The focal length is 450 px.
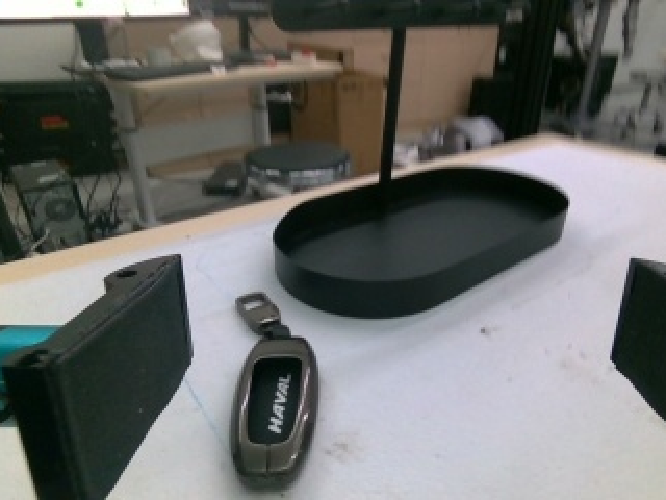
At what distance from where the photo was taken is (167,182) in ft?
8.124

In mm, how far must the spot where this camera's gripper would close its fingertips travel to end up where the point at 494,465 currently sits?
142

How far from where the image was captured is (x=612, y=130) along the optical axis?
315.5 cm

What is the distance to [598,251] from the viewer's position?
0.384 m

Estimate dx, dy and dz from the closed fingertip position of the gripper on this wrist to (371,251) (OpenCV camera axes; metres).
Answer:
(0.018, -0.007, 0.274)

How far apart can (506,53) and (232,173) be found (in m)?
2.168

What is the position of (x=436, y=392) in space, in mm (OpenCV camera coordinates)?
(57, 78, 244)

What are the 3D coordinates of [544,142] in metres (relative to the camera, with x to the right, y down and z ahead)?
(0.357, -0.181, 0.744)

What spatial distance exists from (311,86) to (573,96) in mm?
2257

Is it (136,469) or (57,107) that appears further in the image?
(57,107)

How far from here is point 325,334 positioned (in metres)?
0.291

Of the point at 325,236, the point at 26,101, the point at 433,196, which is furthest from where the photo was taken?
the point at 26,101

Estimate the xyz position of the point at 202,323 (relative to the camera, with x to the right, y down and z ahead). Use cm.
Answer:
(-8.5, 4.9, 30.2)

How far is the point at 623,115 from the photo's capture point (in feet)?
11.362

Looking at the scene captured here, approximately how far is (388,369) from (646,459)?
132mm

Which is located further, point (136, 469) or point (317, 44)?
point (317, 44)

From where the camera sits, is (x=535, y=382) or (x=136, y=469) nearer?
(x=136, y=469)

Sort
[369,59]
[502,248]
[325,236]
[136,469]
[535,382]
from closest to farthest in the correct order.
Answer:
[136,469], [535,382], [502,248], [325,236], [369,59]

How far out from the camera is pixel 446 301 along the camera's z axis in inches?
12.51

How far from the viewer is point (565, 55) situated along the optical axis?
3.263 metres

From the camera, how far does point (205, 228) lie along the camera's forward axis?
1.586ft

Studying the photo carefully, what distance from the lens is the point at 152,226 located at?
73.30 inches

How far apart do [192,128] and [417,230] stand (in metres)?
1.607

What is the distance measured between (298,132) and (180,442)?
95.10 inches

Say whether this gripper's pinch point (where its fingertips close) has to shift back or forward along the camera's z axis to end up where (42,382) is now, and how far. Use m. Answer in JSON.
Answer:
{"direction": "back", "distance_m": 0.058}

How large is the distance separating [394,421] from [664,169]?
58.8 cm

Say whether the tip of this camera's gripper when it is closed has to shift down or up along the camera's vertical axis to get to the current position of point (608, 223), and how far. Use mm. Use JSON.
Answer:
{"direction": "up", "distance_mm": 33}
